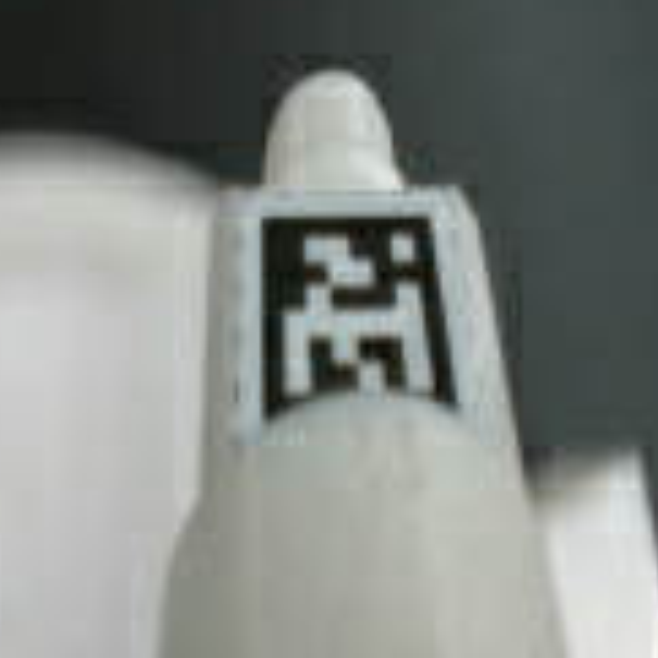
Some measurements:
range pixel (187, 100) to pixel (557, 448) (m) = 0.091
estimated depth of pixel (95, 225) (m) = 0.167
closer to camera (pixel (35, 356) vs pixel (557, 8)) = pixel (35, 356)
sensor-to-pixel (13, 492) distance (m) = 0.163
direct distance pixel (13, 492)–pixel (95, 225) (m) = 0.033
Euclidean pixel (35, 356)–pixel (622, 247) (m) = 0.129
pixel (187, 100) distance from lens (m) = 0.179
